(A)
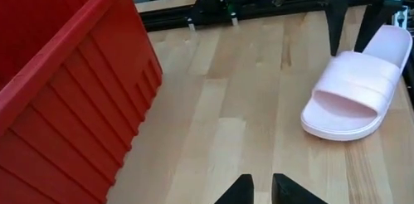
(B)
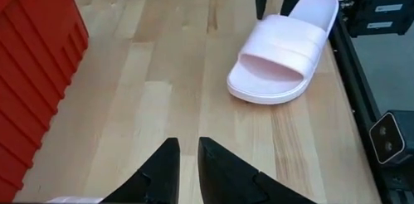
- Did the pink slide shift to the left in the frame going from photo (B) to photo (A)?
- no
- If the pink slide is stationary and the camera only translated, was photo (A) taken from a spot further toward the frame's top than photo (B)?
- yes
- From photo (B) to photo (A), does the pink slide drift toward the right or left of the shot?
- right
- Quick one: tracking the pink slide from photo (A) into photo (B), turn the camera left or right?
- left
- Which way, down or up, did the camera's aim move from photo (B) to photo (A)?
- up
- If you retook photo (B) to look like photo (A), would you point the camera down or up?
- up
